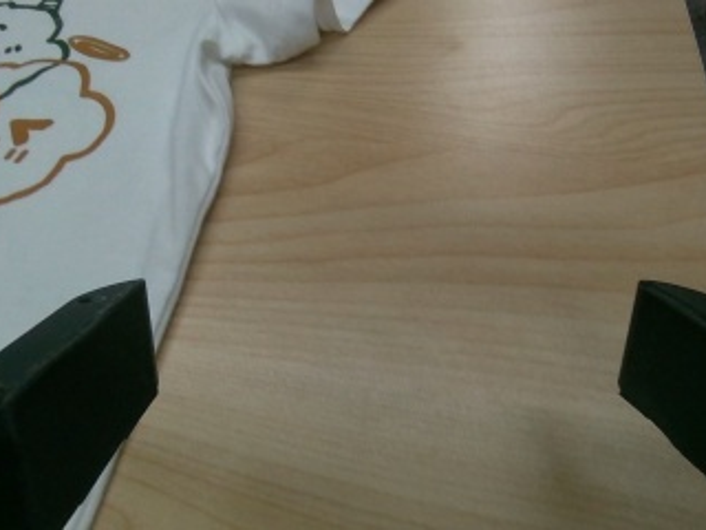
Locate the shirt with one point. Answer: [47, 166]
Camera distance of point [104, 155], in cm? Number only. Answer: 18.6
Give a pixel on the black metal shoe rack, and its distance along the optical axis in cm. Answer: Black metal shoe rack not found.
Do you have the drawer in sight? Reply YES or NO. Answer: NO.
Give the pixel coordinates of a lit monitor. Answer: Not in frame.
